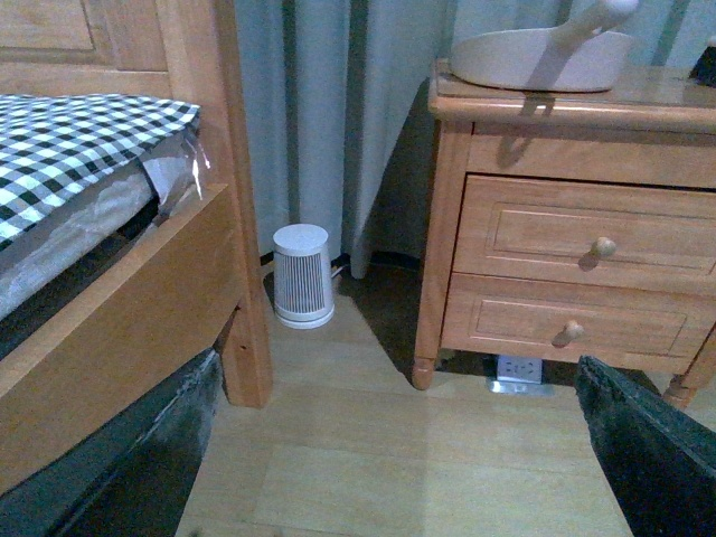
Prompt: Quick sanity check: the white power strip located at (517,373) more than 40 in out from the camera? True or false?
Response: false

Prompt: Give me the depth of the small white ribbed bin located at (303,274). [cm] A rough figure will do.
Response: Estimated at 88 cm.

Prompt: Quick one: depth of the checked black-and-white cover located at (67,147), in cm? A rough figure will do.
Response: Approximately 32 cm.

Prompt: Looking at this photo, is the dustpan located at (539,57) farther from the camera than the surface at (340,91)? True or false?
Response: false

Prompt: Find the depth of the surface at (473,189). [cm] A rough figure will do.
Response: Looks like 57 cm.

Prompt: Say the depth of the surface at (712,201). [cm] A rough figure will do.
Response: It's about 53 cm away.

